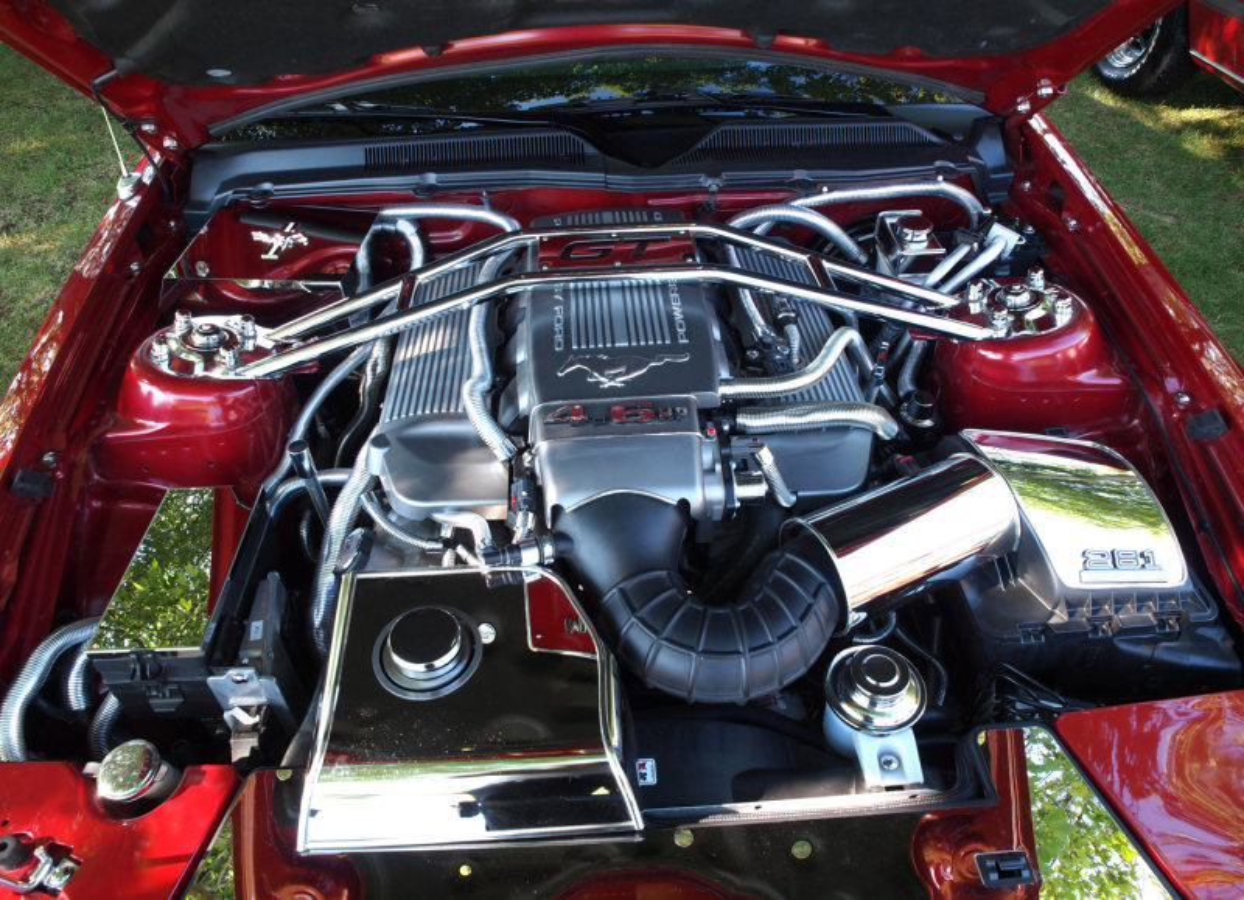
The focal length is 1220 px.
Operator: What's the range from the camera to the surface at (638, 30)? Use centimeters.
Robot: 155.9 cm.
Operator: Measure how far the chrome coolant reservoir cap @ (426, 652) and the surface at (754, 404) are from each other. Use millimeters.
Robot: 472 mm.
